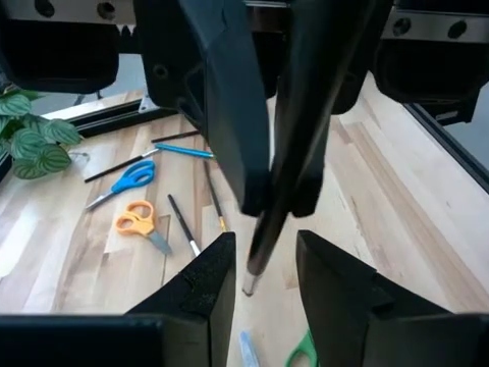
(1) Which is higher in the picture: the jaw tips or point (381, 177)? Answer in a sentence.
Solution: In the picture, point (381, 177) appears higher than the jaw tips.
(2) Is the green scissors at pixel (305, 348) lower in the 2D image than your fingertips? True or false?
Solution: True.
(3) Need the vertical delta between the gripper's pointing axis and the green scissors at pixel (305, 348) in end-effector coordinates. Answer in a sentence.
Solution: Viewed through the wrist-mounted camera, the green scissors at pixel (305, 348) are displaced vertically from the gripper's boresight by 16.7 centimeters down.
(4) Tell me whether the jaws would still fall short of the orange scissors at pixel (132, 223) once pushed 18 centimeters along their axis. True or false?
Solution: true
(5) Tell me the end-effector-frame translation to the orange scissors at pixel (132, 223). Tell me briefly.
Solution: It's 15.1 centimeters left, 14.4 centimeters down and 30.5 centimeters forward.
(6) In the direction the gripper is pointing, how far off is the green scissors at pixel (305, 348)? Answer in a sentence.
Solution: The remaining forward travel before the fingers are even with the green scissors at pixel (305, 348) is 11.7 centimeters.
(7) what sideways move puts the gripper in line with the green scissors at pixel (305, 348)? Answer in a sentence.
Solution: In the left-right direction, the green scissors at pixel (305, 348) are displaced from the claw by 4.7 centimeters right.
